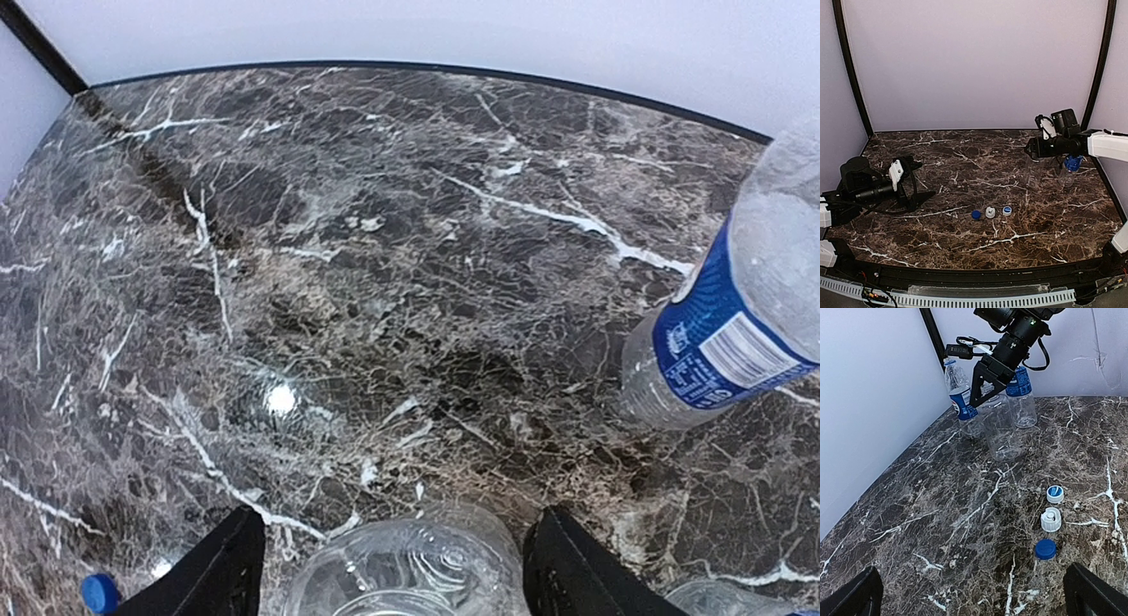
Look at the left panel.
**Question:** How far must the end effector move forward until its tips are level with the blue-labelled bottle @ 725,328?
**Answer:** 3.5 cm from the fingertips.

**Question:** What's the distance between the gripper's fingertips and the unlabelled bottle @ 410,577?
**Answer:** approx 14.9 cm

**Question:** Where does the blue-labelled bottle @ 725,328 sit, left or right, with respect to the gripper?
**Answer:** right

